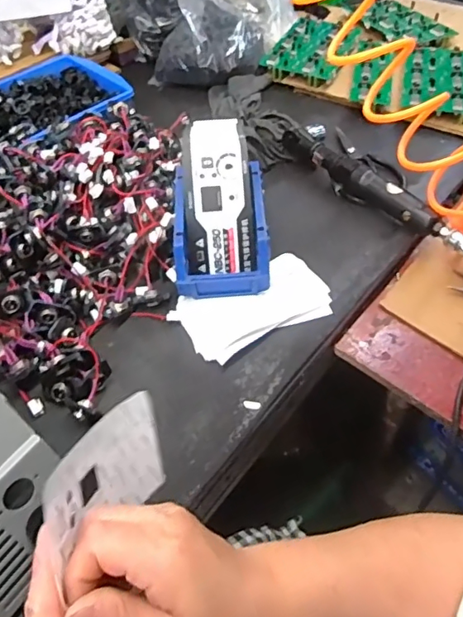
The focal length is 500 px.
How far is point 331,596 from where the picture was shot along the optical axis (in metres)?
0.305

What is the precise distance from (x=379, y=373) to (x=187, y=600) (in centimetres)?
33.8

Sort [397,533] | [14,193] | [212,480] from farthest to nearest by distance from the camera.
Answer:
[14,193]
[212,480]
[397,533]

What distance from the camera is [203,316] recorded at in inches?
21.50

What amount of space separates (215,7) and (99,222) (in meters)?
0.482

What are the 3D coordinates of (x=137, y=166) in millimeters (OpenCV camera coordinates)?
(-112, -170, 587)

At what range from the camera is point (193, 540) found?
0.918ft

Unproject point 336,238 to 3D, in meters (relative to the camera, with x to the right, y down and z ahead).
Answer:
(0.131, -0.088, 0.613)

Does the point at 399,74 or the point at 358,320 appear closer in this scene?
the point at 358,320

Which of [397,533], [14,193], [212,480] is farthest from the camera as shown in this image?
[14,193]

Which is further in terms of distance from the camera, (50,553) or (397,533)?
(397,533)

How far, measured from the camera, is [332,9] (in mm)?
1016

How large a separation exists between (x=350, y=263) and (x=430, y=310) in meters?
0.105

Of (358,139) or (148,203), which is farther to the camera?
(358,139)

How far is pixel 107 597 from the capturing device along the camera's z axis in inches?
10.46

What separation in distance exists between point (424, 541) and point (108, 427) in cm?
21.8

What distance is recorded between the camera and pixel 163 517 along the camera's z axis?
0.284 m

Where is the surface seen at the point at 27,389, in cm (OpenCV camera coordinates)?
(-19.2, 7.4, 50.2)

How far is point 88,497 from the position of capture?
0.310m

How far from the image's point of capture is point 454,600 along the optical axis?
1.067 feet

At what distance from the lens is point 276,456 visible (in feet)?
3.679

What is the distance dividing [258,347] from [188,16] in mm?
581

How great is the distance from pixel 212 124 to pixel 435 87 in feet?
1.307
